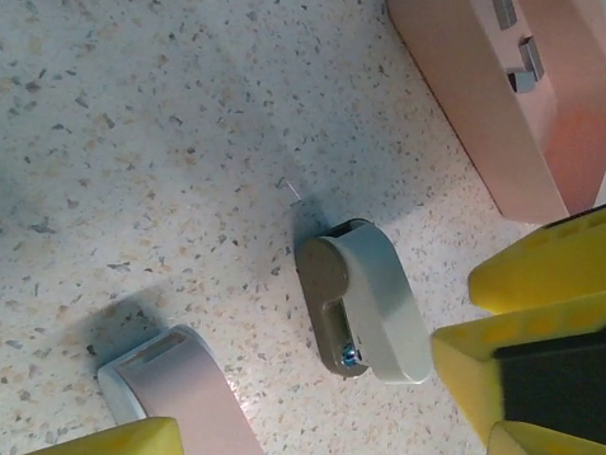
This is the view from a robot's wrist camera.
Input: how long is the stapler located at <367, 322>
I need it in centimeters. Digits only.
Output: 6.3
Input: Of the stapler located at <367, 322> and the shallow pink tray, which has the smaller depth?
Output: stapler
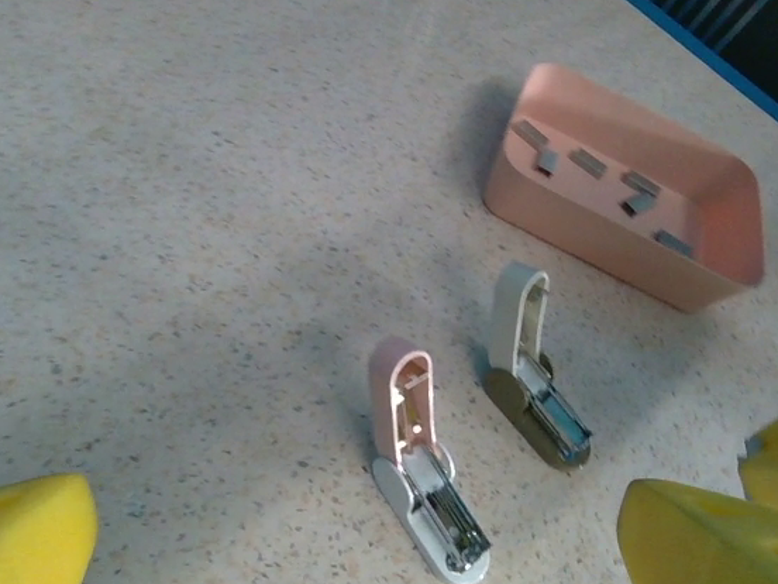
Input: Of the stapler located at <413, 469> and the shallow pink tray, which has the smaller depth?
Output: stapler
